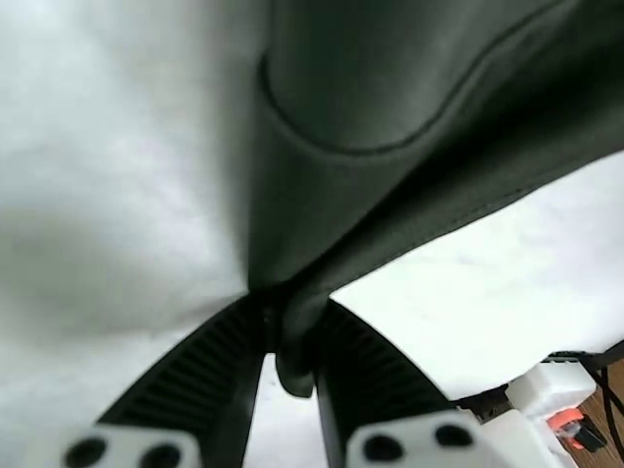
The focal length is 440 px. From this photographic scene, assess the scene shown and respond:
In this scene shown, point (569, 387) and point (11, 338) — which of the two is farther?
point (569, 387)

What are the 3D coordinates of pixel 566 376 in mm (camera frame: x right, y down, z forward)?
(129, 72, 227)

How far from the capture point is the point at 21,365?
10.4cm

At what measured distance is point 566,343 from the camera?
0.215 m

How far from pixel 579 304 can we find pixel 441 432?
139 mm

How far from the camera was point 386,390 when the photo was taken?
0.090 m

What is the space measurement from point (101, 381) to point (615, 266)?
0.179 m

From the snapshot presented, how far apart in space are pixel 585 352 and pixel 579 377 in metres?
0.014

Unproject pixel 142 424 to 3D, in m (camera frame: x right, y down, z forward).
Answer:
(-0.031, 0.034, 0.081)

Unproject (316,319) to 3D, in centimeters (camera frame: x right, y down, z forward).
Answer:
(0.1, 2.2, 11.7)

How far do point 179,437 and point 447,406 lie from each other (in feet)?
0.160

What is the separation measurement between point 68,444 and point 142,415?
0.013 metres

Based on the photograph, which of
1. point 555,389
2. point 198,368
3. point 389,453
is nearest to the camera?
point 389,453

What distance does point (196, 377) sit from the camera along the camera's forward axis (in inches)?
3.66

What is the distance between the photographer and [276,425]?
17.3 centimetres

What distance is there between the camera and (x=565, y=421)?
10.00 inches

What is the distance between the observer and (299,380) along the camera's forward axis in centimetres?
12.5

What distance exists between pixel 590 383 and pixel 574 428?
0.035m

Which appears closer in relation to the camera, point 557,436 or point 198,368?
point 198,368

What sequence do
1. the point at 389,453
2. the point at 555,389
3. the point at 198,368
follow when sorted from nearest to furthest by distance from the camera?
the point at 389,453, the point at 198,368, the point at 555,389

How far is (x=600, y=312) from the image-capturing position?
0.650 feet

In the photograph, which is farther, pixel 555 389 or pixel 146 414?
pixel 555 389

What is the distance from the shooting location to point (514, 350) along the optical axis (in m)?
0.201
